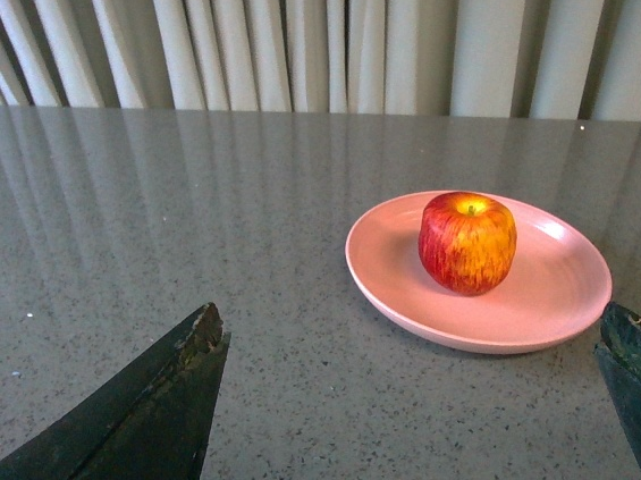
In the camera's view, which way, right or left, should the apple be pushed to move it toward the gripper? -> Left
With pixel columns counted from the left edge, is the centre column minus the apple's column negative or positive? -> Negative
